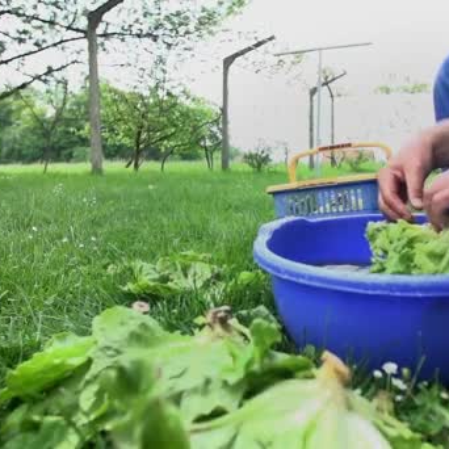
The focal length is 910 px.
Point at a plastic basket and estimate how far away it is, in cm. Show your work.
Location: (327, 189)
Opposite edges: (275, 201), (390, 156)
Size in the image = √((390 - 275)² + (201 - 156)²) = 123 px
Actual size ≈ 27.9 cm
Depth = focal length × actual size / size in the image = 910 × 27.9 / 123 = 206.4 cm
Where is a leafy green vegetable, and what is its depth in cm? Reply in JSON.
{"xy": [429, 248], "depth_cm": 140.6}
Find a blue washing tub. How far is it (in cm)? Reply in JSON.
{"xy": [406, 303], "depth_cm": 126.9}
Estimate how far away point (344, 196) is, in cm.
205.6
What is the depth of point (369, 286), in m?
1.259
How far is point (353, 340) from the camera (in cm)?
132.9
